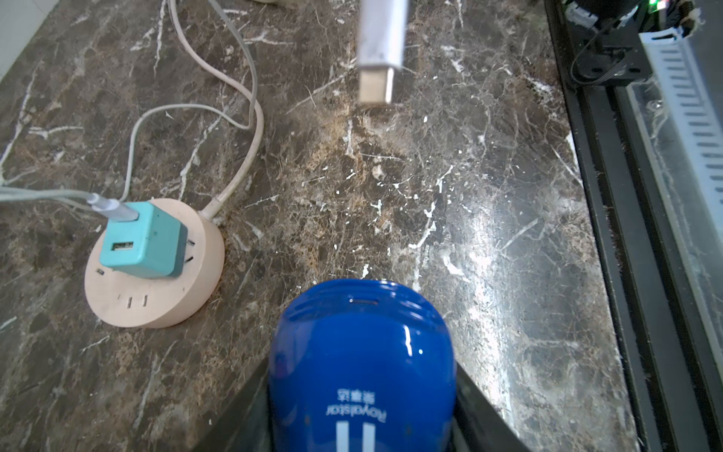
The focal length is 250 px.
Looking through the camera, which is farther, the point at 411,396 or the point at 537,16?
the point at 537,16

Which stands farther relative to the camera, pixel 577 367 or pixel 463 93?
pixel 463 93

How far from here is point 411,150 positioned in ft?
0.847

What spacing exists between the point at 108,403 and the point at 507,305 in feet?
1.067

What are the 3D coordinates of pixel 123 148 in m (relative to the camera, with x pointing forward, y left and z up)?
(0.285, 0.264, 0.080)

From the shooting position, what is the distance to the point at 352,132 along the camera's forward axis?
27.0 cm

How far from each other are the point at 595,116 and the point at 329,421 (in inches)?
13.59

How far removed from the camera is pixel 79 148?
28.9cm

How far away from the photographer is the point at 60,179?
27.7 cm

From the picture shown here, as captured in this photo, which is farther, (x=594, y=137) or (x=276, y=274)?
(x=594, y=137)

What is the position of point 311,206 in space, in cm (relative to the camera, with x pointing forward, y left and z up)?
(24.5, 4.5, 1.6)

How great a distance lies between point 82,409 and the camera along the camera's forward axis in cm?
20.0

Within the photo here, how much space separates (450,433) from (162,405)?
22.9 cm

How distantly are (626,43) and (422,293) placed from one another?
0.330 meters

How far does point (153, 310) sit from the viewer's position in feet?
0.632

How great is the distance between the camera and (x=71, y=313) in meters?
0.226

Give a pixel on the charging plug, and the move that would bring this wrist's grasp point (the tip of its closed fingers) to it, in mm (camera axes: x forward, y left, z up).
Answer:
[377, 84], offset (194, -22, 199)

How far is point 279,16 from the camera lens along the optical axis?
34.2 centimetres
